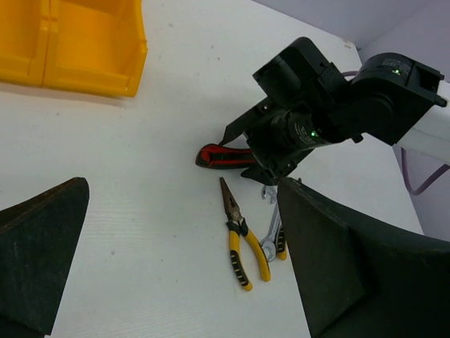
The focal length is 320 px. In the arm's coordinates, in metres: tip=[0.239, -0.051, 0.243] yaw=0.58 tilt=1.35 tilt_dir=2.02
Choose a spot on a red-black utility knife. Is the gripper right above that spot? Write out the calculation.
Red-black utility knife: pixel (216, 156)
Going straight down, the gripper lands at: (75, 246)
Gap right in the picture ≈ 0.181 m
Gap up in the picture ≈ 0.142 m
Picture right, in the arm's axes = (cos(yaw), sin(yaw)) = (cos(0.58), sin(0.58)) = (0.836, 0.548)
Picture up, in the arm's axes = (-sin(yaw), cos(yaw)) = (-0.548, 0.836)
Move = gap right · picture right + gap up · picture up = 0.181 · (0.836, 0.548) + 0.142 · (-0.548, 0.836) = (0.073, 0.218) m
New position = tip + move = (0.239, -0.051) + (0.073, 0.218) = (0.312, 0.167) m
Length of the move = √(0.073² + 0.218²) = 0.230 m
Lined up (within 0.02 m)? 0.230 ≥ 0.02, so no
